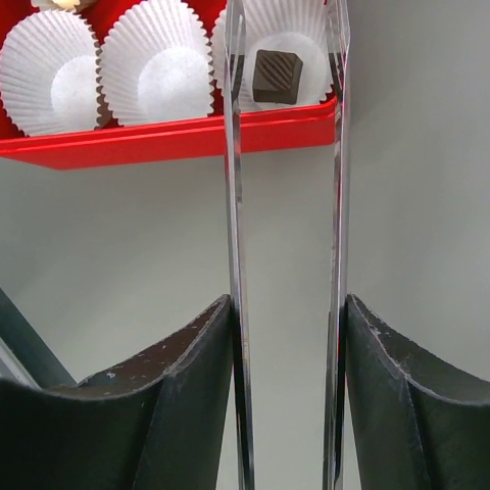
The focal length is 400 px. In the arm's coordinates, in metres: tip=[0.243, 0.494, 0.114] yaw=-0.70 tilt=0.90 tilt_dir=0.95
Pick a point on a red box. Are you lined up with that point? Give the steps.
Red box: pixel (300, 127)
Where the gripper would land, going straight down: (306, 285)
Offset right in the image ~ -0.001 m
Offset up in the image ~ 0.082 m
Image right, in the arm's axes = (cos(yaw), sin(yaw)) = (cos(-0.70), sin(-0.70)) = (0.765, -0.644)
Image up, in the arm's axes = (-sin(yaw), cos(yaw)) = (0.644, 0.765)
Move = offset right * image right + offset up * image up = -0.001 * (0.765, -0.644) + 0.082 * (0.644, 0.765) = (0.052, 0.063) m
Target = tip + move = (0.243, 0.494) + (0.052, 0.063) = (0.295, 0.557) m
Length of the move = sqrt(0.052**2 + 0.063**2) = 0.082 m
Lined up (within 0.02 m)? 0.082 >= 0.02, so no
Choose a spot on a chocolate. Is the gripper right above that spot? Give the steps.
Chocolate: pixel (277, 71)
Where the gripper would land, going straight down: (306, 285)
Offset right in the image ~ -0.017 m
Offset up in the image ~ 0.123 m
Image right, in the arm's axes = (cos(yaw), sin(yaw)) = (cos(-0.70), sin(-0.70)) = (0.765, -0.644)
Image up, in the arm's axes = (-sin(yaw), cos(yaw)) = (0.644, 0.765)
Move = offset right * image right + offset up * image up = -0.017 * (0.765, -0.644) + 0.123 * (0.644, 0.765) = (0.066, 0.105) m
Target = tip + move = (0.243, 0.494) + (0.066, 0.105) = (0.309, 0.599) m
Length of the move = sqrt(0.066**2 + 0.105**2) = 0.124 m
Lined up (within 0.02 m)? 0.124 >= 0.02, so no
